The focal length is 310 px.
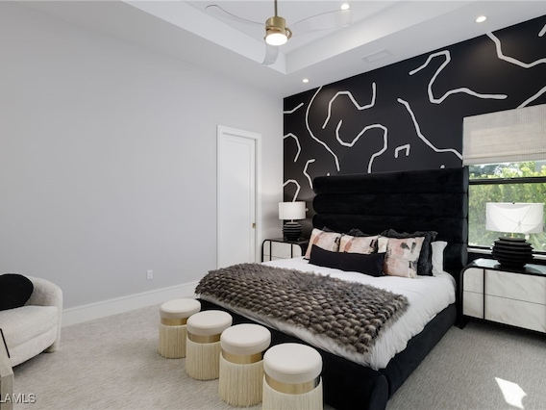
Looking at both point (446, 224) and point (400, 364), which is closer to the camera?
point (400, 364)

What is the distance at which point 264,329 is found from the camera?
6.72ft

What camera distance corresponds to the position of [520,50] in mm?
3106

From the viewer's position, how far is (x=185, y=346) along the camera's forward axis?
244 centimetres

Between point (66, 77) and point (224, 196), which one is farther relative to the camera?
point (224, 196)

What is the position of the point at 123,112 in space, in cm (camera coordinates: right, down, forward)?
(-167, -103, 350)

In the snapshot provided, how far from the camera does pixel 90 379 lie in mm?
2156

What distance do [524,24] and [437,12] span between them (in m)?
0.92

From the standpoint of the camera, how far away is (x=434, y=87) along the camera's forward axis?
3668 mm

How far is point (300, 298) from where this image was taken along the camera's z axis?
7.23ft

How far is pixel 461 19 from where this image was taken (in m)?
3.06

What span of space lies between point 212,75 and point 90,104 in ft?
5.53

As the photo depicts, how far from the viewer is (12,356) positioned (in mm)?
2129

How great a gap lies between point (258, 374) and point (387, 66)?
3.91 meters

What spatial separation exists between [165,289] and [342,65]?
3.65 m

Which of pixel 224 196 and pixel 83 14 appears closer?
pixel 83 14

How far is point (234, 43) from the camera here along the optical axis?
376 centimetres

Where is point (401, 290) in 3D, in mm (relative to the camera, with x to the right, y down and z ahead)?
(1034, 686, 2495)

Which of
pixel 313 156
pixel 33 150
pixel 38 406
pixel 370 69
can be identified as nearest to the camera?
pixel 38 406

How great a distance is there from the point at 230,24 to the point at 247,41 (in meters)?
0.31

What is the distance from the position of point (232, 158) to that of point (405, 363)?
3.49 m

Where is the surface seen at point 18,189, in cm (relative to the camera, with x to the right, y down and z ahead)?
(-231, -14, 286)

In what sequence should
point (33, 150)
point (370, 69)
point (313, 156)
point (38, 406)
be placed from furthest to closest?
1. point (313, 156)
2. point (370, 69)
3. point (33, 150)
4. point (38, 406)
